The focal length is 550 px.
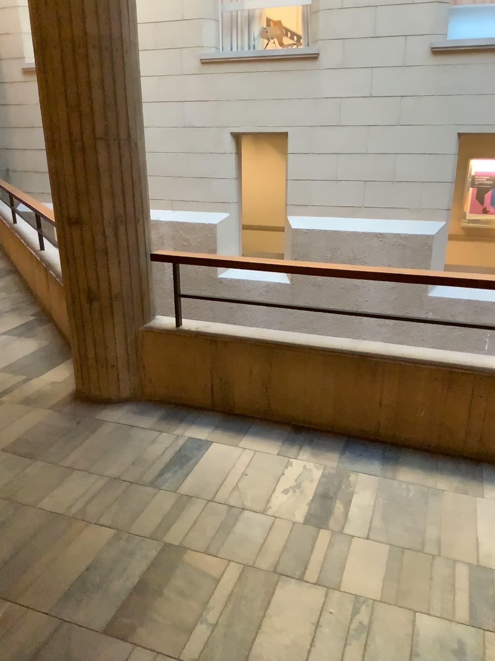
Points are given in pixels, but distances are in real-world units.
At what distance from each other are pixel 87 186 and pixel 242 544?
1968mm

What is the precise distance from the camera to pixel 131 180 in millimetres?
3020

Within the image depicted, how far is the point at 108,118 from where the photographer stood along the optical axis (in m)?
2.85

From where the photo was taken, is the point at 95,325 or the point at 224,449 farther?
the point at 95,325

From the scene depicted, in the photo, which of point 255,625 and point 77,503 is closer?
point 255,625

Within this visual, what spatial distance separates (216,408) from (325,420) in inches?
25.9

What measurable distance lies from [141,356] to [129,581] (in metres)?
1.54

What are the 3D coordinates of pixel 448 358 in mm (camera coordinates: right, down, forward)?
(1002, 177, 2713)

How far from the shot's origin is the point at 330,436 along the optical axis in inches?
119

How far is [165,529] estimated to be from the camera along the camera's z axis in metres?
2.31

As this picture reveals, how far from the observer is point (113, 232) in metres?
3.04

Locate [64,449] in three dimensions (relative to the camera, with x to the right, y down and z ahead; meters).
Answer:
(-0.96, 0.66, 2.88)

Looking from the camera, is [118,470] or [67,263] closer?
[118,470]

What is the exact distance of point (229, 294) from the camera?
3.17 meters

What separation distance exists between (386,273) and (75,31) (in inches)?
77.0

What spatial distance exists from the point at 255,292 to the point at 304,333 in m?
0.36

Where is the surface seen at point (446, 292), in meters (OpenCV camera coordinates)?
(0.97, -0.15, 2.67)

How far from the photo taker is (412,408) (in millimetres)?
2855

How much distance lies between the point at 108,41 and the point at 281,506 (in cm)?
239

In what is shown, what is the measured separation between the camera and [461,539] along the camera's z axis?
7.34ft

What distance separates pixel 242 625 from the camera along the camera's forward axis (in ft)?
6.08

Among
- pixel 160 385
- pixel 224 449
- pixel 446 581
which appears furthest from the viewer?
pixel 160 385

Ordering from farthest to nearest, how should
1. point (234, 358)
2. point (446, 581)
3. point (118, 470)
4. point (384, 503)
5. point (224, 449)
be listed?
point (234, 358)
point (224, 449)
point (118, 470)
point (384, 503)
point (446, 581)
